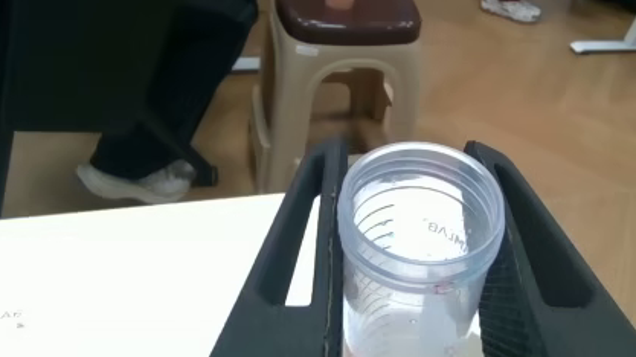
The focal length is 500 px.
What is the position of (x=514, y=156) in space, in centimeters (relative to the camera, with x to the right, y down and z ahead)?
(59.3, -6.6, 143.8)

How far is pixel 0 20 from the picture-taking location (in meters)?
0.627

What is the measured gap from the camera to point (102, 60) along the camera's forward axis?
27.93 inches

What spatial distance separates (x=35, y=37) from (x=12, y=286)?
47.4 centimetres

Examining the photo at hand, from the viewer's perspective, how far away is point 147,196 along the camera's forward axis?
3.771 ft

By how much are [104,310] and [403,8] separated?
2.935 feet

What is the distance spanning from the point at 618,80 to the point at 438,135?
885 millimetres

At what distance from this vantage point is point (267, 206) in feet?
0.969

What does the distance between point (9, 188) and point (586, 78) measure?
185.6cm

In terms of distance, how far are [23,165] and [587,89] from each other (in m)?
1.787

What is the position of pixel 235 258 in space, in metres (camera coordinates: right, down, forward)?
(-0.043, 0.043, 0.268)

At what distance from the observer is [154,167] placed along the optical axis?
111.3 cm

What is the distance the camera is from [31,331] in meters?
0.234

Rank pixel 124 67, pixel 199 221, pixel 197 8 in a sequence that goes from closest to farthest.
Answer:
pixel 199 221 < pixel 124 67 < pixel 197 8

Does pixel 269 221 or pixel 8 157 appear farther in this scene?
pixel 8 157

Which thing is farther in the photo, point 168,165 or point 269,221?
point 168,165

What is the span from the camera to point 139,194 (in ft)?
3.739

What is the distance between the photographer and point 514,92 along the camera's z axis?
166.7 centimetres

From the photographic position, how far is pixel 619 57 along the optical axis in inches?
75.16

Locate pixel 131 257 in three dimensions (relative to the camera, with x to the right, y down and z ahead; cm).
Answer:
(-9.5, 4.1, 26.5)

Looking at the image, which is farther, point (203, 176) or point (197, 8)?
point (203, 176)

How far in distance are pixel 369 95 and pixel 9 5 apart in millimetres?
955

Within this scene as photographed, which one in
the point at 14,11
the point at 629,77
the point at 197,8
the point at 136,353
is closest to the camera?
the point at 136,353
